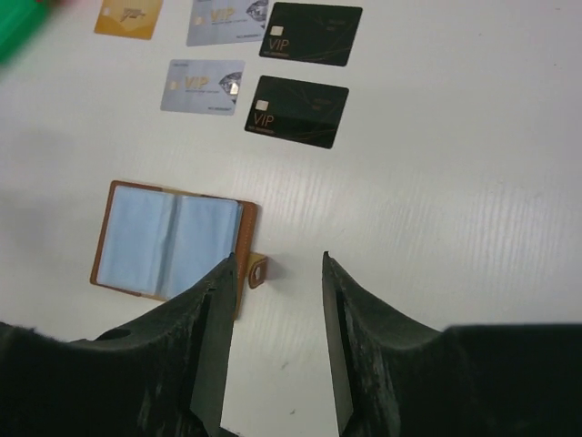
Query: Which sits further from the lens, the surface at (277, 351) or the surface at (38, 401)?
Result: The surface at (277, 351)
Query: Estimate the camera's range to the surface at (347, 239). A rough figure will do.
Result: Approximately 28 cm
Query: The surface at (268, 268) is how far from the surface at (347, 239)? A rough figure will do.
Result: Approximately 7 cm
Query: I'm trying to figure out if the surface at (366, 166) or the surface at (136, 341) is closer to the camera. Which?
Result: The surface at (136, 341)
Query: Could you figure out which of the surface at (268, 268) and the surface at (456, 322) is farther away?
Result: The surface at (268, 268)
